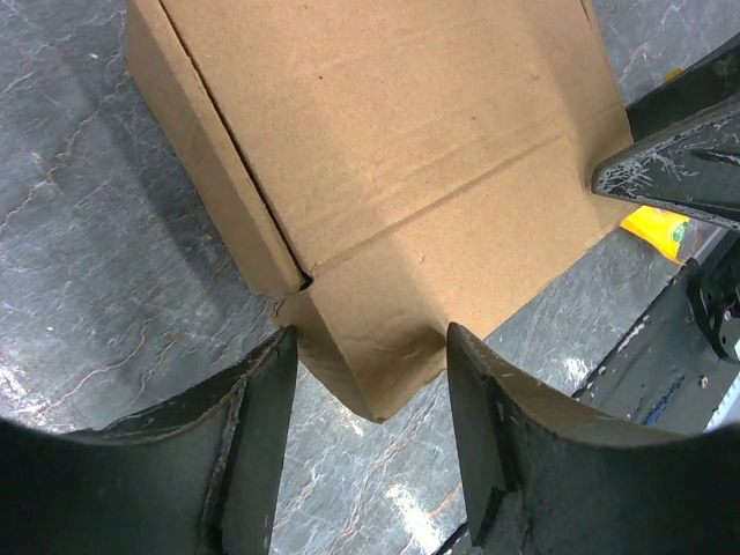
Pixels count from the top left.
Distance between the spot at pixel column 456, row 420 and the box at column 382, row 150 please
Measure in mm. Roughly is fine. Say it as you would aloud. Answer: Eighty-five millimetres.
I'd like the distance from the camera to the spot at pixel column 95, row 320. Measure in mm. Roughly is fine. Say it as you would aloud. Answer: One hundred fifty millimetres.
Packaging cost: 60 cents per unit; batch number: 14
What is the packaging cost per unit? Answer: 60 cents
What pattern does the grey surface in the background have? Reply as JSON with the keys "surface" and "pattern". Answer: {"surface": "grey background surface", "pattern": "marble-like veins"}
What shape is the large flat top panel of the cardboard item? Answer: Roughly rectangular
I want to know how far the spot at pixel column 611, row 322 is from the camera. Measure in mm. Roughly is fine. Say it as you would aloud. Answer: Two hundred ninety-three millimetres.
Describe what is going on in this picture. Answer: A brown cardboard box is seen from above, with black gripper fingers at its near corner and another dark gripper-like part at its right side. Beneath it is a grey surface, and a small piece of something yellow shows at the right.
Estimate how far from the lens the box at column 382, row 150 is. Measure in mm. Roughly is fine. Say it as you would aloud. Answer: One hundred forty-four millimetres.
